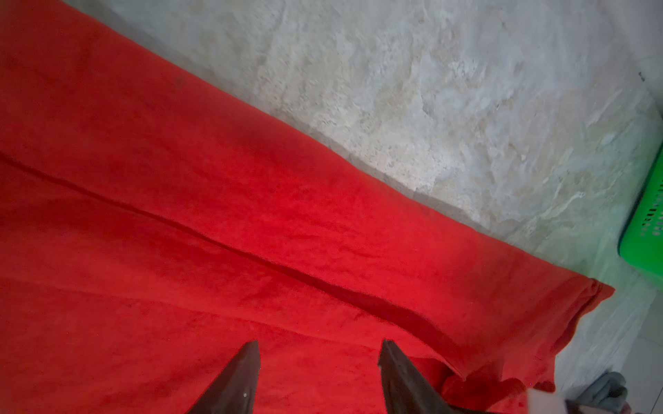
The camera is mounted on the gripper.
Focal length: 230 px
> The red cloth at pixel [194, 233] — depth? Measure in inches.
5.4 inches
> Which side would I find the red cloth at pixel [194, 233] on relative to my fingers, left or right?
left
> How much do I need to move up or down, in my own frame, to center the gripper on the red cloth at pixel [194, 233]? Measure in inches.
up 0.7 inches
